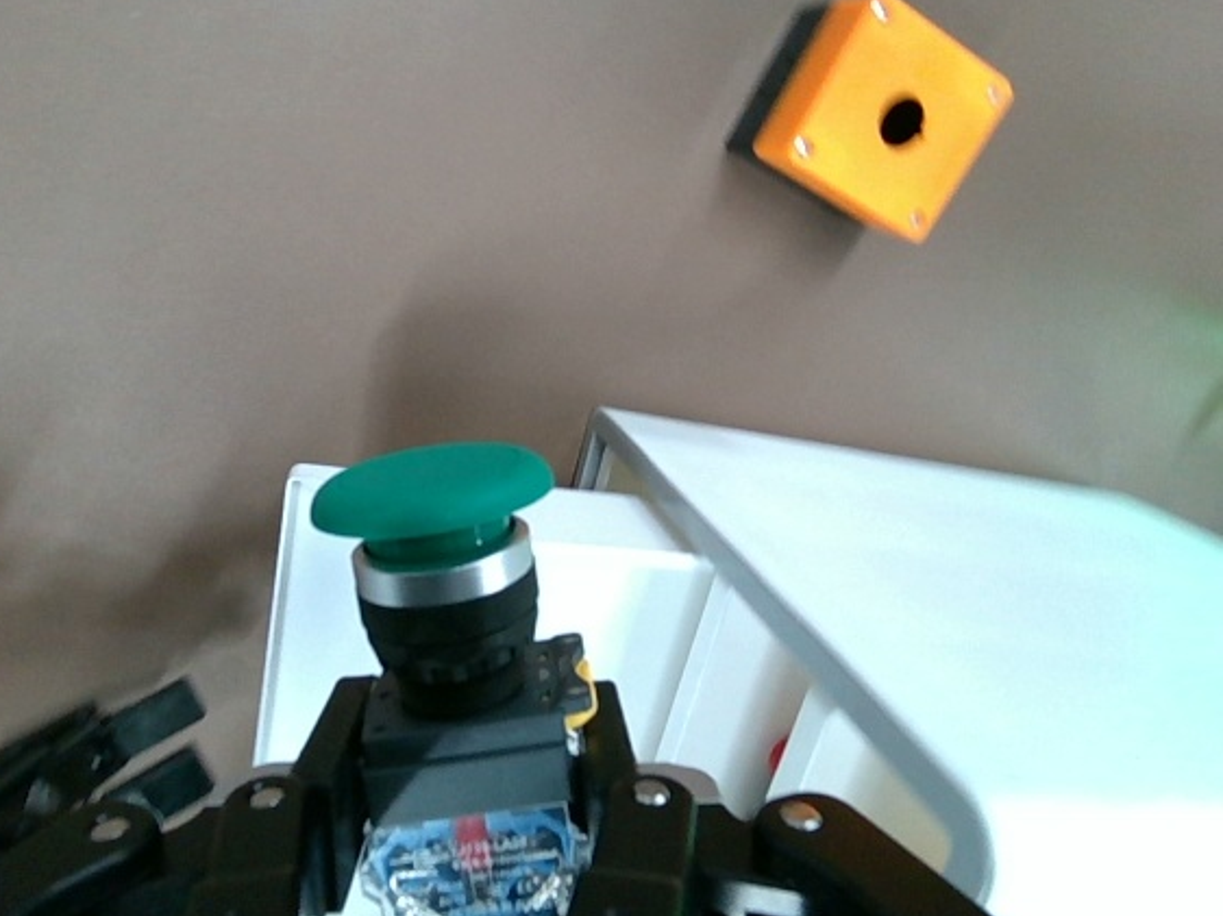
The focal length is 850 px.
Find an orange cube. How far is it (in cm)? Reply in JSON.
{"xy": [875, 112], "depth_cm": 34.0}
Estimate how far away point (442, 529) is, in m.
0.123
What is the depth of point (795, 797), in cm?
11.0
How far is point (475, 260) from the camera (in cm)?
39.0
